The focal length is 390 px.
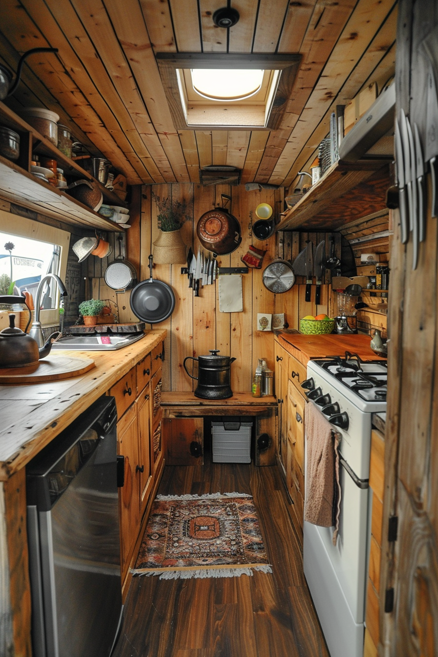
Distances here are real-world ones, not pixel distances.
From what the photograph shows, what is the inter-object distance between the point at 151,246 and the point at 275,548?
2.50 meters

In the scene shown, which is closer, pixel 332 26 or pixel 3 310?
pixel 332 26

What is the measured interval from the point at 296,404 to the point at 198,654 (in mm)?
1273

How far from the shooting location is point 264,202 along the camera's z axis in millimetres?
3430

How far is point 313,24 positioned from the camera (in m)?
1.38

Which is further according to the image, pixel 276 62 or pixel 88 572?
pixel 276 62

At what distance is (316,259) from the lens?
11.0 feet

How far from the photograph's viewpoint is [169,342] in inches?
139

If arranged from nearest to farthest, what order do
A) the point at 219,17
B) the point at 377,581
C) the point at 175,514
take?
the point at 377,581 → the point at 219,17 → the point at 175,514

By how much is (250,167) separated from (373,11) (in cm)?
170

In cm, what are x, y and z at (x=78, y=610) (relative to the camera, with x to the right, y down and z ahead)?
(-39, 78, 109)

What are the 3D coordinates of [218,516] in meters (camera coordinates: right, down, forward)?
(0.00, 1.18, 2.47)

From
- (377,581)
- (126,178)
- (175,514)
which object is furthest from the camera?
(126,178)

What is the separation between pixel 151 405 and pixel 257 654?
147 cm

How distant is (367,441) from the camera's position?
1205 millimetres

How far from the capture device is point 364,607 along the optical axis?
121 centimetres

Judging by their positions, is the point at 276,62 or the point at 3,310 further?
the point at 3,310

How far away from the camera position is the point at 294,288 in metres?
3.50

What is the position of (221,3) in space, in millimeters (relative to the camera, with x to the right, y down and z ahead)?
(7, -1071, 1301)

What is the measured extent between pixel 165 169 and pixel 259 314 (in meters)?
1.42

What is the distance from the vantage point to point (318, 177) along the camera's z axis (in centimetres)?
207

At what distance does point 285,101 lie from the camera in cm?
189

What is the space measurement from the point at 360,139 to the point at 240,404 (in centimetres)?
221
